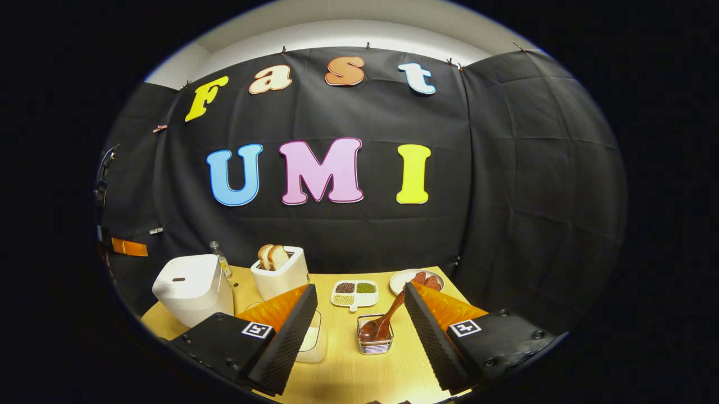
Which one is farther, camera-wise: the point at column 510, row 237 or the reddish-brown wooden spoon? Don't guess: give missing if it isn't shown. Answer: the point at column 510, row 237
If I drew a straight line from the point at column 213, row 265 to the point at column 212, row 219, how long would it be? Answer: 43.3 cm
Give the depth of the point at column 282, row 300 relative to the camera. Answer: 10.6 cm
